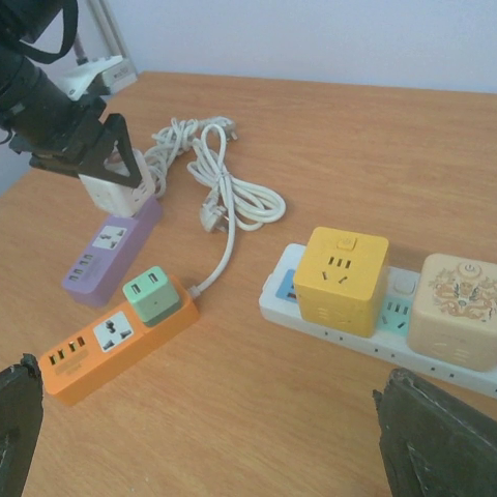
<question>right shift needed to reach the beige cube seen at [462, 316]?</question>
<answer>Yes.</answer>
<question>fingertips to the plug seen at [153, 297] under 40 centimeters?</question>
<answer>Yes.</answer>
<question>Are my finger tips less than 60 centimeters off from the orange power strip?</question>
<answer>Yes.</answer>
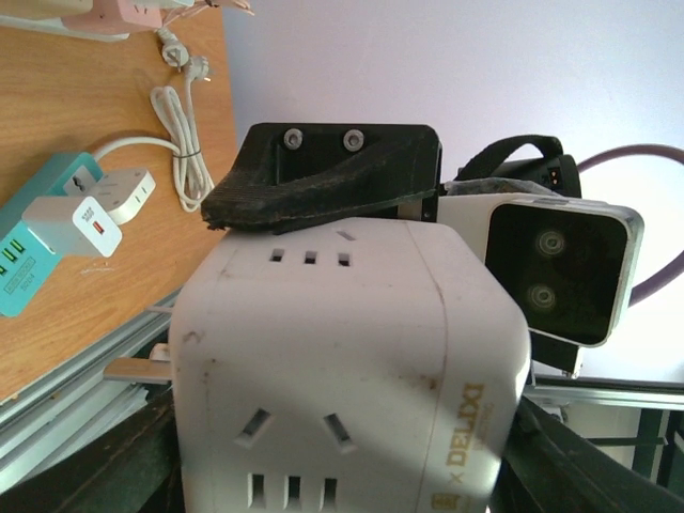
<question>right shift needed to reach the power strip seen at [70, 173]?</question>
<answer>No.</answer>
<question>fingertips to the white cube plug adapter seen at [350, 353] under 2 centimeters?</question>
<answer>No.</answer>
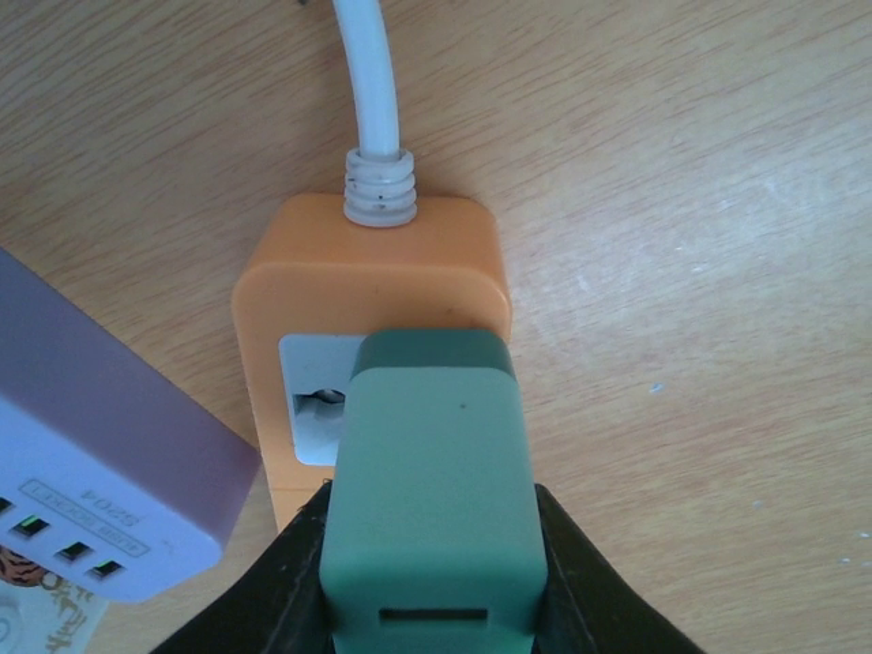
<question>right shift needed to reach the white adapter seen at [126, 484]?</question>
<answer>No.</answer>
